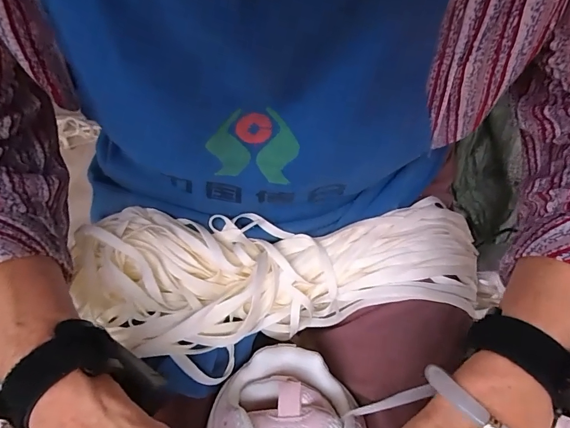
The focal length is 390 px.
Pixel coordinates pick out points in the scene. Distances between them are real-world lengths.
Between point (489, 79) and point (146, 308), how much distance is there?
0.952ft

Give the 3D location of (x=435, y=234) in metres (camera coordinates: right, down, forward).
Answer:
(0.133, 0.018, 0.343)

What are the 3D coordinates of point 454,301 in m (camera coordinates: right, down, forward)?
(0.142, 0.073, 0.323)

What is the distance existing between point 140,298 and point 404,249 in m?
0.22

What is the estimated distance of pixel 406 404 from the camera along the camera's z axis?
0.885 ft

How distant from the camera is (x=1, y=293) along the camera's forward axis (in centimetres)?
20.7

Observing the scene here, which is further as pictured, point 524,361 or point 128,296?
point 128,296

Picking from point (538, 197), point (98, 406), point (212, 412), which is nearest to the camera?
point (98, 406)

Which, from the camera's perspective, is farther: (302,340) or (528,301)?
(302,340)

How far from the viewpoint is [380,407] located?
0.905 ft

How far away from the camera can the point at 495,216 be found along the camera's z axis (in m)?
0.61

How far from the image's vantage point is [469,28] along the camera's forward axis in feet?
0.72

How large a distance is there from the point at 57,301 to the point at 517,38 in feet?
0.94

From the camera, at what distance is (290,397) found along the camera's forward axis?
27.5 cm

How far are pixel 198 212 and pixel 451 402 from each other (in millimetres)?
246

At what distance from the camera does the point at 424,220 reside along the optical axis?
1.139 ft

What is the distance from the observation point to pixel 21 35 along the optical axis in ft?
0.70

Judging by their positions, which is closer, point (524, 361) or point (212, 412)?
point (524, 361)

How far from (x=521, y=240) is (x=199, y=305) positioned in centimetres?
23.8

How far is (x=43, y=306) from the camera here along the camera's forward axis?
0.21 m

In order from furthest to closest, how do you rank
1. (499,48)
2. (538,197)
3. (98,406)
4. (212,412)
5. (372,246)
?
(372,246) → (212,412) → (538,197) → (499,48) → (98,406)

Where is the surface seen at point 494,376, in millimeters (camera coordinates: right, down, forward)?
(101, 78, 187)

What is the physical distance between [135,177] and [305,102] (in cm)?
18.9
